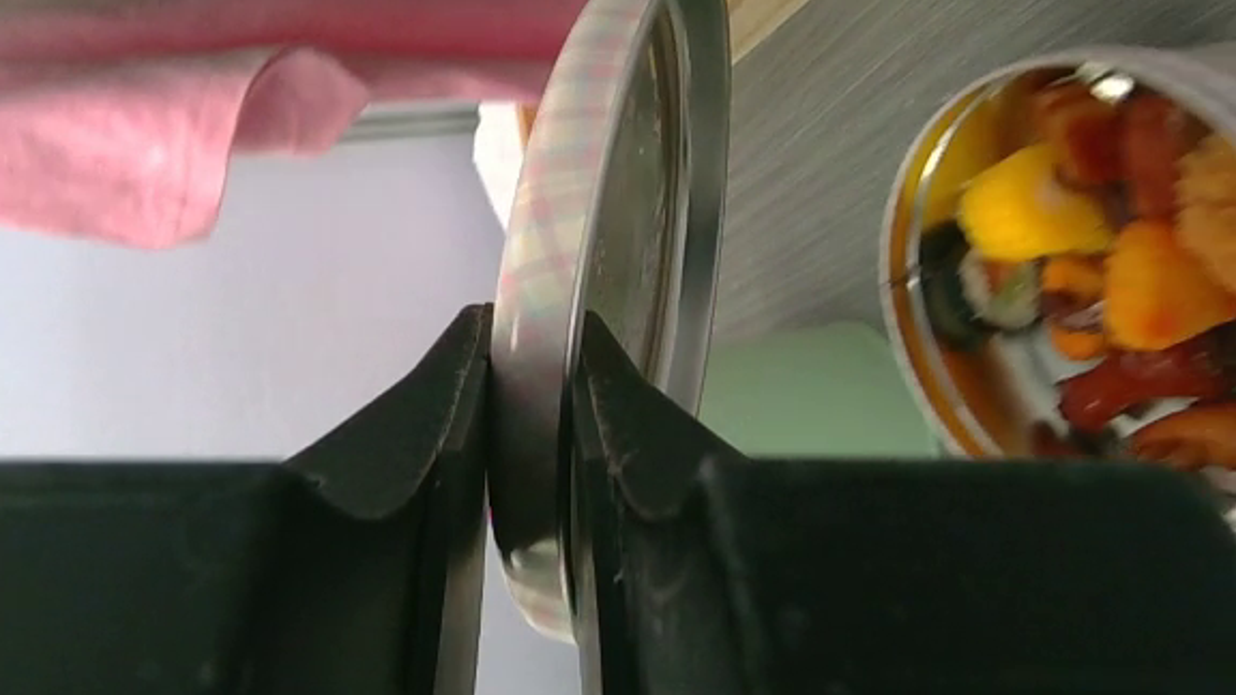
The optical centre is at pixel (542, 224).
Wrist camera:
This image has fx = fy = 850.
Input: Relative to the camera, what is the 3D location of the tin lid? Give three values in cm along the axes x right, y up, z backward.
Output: 0.9, 1.4, -11.9
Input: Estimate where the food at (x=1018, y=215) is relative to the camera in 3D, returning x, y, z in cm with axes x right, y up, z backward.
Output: 15.5, 0.3, -27.3
